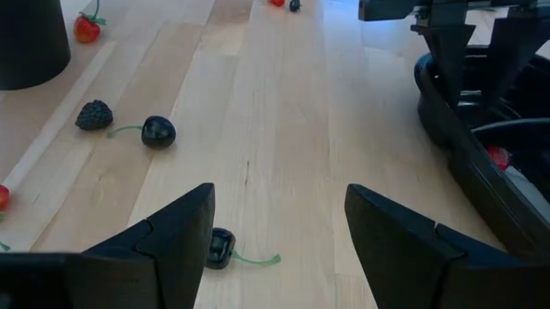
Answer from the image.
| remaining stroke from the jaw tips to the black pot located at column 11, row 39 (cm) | 13.8 |
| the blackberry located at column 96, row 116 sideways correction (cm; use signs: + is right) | -13.3 |
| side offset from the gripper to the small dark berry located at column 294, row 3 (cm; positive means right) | 3.9 |
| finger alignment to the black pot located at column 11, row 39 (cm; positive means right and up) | [-19.2, 5.3] |
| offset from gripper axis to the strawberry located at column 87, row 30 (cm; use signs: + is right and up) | [-17.8, 6.1] |
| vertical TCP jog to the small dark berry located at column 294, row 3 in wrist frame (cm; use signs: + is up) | 9.4 |
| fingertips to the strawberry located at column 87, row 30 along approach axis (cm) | 22.2 |
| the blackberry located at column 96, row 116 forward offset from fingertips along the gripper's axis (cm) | 12.8 |
